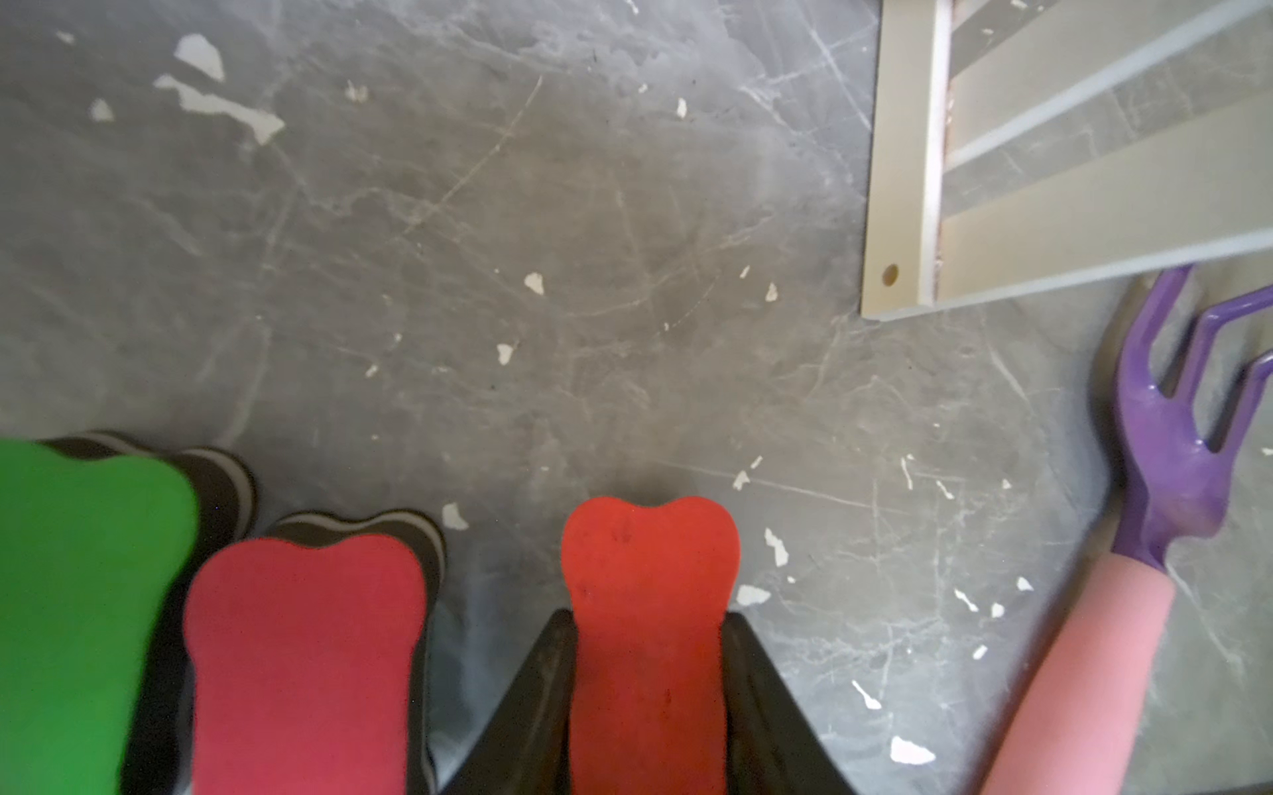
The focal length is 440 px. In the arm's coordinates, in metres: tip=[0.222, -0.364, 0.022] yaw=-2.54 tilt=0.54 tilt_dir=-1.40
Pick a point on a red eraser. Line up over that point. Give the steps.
Red eraser: pixel (648, 572)
Where the gripper would land: (639, 636)
Error right in the image ≈ 0.001 m
Error up in the image ≈ 0.014 m
Image right, in the arm's axes = (cos(yaw), sin(yaw)) = (cos(-2.54), sin(-2.54)) = (-0.824, -0.566)
Image up, in the arm's axes = (-sin(yaw), cos(yaw)) = (0.566, -0.824)
Move = error right * image right + error up * image up = 0.001 * (-0.824, -0.566) + 0.014 * (0.566, -0.824) = (0.007, -0.012) m
Goal = tip + move = (0.222, -0.364) + (0.007, -0.012) = (0.229, -0.376) m
Length of the move = sqrt(0.007^2 + (-0.012)^2) = 0.014 m
Lined up before moving (within 0.02 m)? 0.014 < 0.02, so yes
